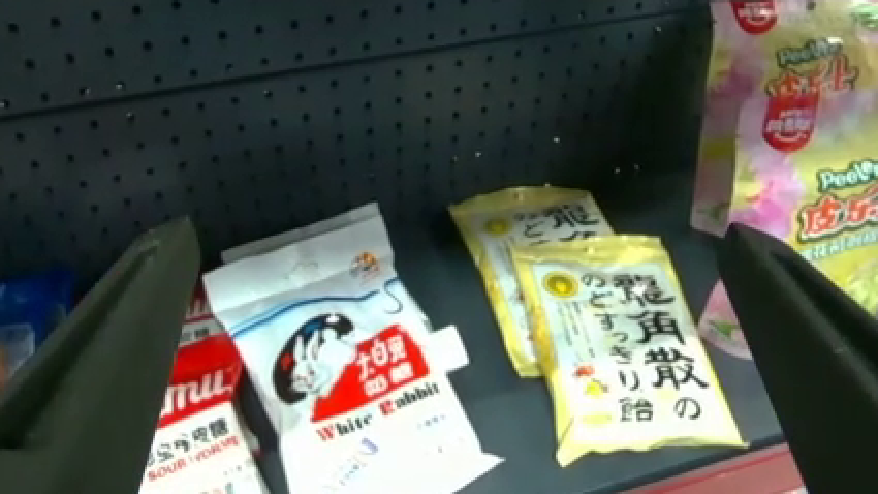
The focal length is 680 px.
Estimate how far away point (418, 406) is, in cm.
45.0
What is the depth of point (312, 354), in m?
0.461
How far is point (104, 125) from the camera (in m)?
0.467
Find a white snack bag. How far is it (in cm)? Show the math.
Position in the image: (319, 315)
Edge pixels: (269, 418), (435, 338)
Size in pixels = sqrt((435 - 269)^2 + (418 - 338)^2) = 184 px
Real size: about 12.6 cm
Distance = focal length * real size / size in pixels = 680 * 12.6 / 184 = 46.6 cm
